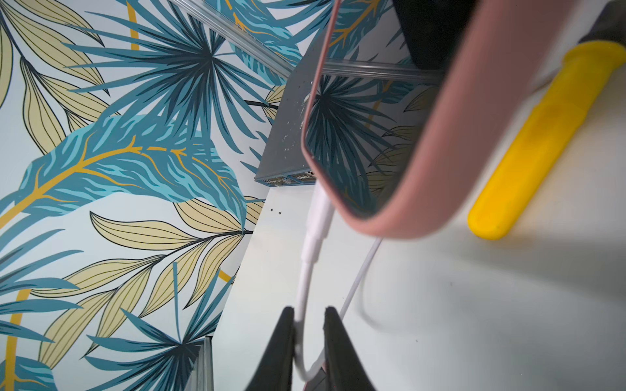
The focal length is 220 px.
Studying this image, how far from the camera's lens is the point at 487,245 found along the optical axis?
122 millimetres

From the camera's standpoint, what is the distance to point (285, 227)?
38.5cm

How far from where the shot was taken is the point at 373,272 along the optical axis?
0.182 m

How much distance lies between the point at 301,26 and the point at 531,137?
551mm

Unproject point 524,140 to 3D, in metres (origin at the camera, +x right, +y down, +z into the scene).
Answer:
(0.108, -0.024, 0.110)

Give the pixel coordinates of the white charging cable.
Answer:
(304, 287)

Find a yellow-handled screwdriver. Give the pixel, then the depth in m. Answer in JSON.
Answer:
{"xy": [528, 145], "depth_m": 0.108}

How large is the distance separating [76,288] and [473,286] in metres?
0.701

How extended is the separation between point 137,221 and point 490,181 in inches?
25.44

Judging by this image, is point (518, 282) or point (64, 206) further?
point (64, 206)

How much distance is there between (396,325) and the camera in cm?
14.9

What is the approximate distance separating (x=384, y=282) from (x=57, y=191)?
0.656 meters

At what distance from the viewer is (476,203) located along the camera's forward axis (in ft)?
0.390

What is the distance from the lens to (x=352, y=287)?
19.4 centimetres

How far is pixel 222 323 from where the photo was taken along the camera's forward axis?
0.489m

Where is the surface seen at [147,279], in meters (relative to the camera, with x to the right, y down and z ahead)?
(-0.385, 0.194, 0.525)

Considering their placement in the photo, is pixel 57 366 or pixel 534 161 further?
pixel 57 366

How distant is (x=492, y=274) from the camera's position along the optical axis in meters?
0.115

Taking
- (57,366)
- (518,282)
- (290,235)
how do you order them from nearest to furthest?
(518,282) → (290,235) → (57,366)
